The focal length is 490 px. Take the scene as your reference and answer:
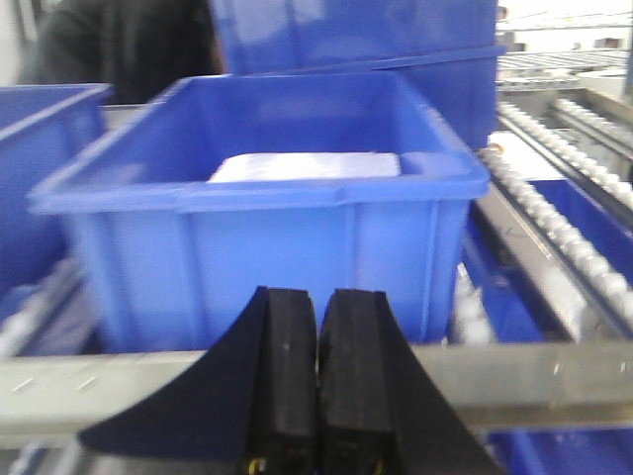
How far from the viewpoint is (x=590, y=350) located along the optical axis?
1.320ft

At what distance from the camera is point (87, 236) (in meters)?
0.393

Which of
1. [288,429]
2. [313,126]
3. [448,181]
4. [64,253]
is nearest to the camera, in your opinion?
[288,429]

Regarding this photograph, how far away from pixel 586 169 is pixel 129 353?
2.555 ft

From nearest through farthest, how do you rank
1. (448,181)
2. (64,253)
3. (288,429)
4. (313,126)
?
(288,429) → (448,181) → (64,253) → (313,126)

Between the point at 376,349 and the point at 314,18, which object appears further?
the point at 314,18

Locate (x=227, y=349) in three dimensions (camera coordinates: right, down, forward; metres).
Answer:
(-0.015, 0.025, 0.092)

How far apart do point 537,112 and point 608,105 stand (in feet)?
0.517

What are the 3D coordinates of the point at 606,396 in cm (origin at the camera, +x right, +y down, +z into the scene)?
(25.5, 15.3, 41.8)

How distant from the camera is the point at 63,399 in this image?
0.427 meters

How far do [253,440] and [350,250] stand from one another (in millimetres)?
337

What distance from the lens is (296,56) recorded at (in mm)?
791

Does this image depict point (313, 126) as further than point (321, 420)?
Yes

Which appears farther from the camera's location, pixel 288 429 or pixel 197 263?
pixel 197 263

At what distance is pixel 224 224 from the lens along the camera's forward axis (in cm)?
39.1

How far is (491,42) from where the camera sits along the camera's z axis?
0.775m

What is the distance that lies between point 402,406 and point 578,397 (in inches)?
16.41

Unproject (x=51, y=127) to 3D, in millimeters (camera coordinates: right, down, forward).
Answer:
(-320, -112, 620)

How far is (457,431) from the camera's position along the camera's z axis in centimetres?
7.6

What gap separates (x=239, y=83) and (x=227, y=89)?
0.022 metres

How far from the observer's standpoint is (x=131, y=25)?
1.248 metres

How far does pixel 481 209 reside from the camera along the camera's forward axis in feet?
2.150

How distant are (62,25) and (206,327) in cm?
112.5
